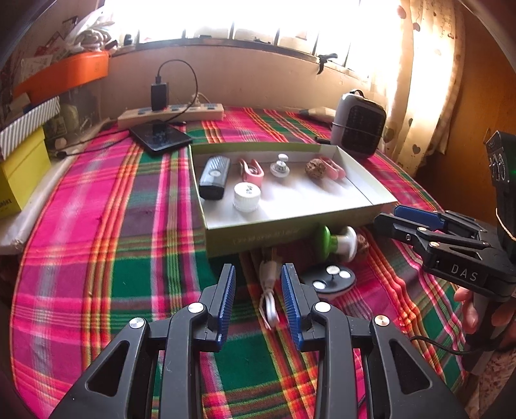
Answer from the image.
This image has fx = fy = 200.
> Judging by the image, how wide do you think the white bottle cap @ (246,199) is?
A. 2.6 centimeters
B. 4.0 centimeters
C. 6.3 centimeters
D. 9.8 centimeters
A. 2.6 centimeters
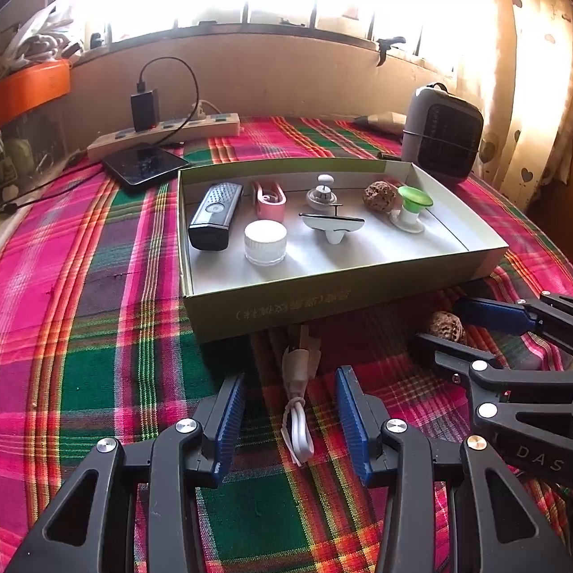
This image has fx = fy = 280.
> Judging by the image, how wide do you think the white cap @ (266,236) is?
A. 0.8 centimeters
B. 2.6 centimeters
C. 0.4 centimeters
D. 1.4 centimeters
B. 2.6 centimeters
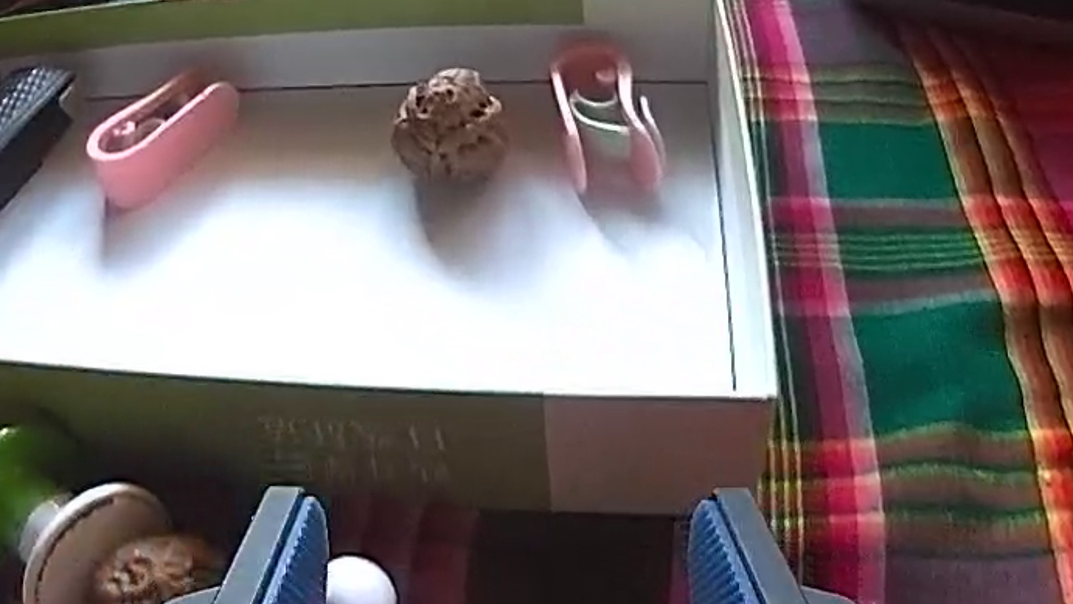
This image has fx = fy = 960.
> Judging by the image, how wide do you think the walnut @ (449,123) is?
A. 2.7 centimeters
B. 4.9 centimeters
A. 2.7 centimeters
